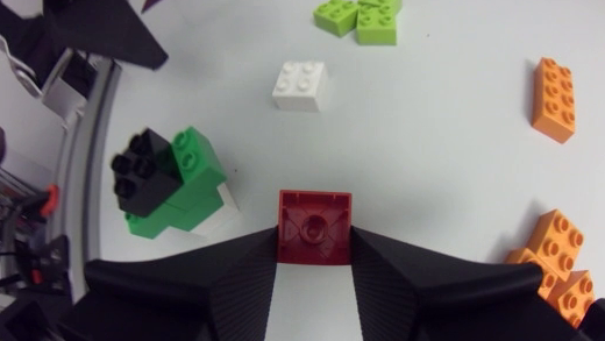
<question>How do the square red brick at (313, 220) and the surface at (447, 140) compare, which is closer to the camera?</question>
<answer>the square red brick at (313, 220)</answer>
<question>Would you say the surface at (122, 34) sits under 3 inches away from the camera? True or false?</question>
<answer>false</answer>
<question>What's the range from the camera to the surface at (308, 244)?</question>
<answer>approx. 4.4 inches</answer>
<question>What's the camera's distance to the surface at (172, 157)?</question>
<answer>approx. 4.9 inches</answer>
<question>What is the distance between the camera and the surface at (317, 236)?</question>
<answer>approx. 4.4 inches</answer>
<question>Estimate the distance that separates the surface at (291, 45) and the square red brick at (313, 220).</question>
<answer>approx. 6.7 inches</answer>
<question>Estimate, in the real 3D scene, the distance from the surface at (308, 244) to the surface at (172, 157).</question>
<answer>approx. 3.2 inches</answer>
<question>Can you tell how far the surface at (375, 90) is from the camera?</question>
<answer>approx. 7.0 inches</answer>
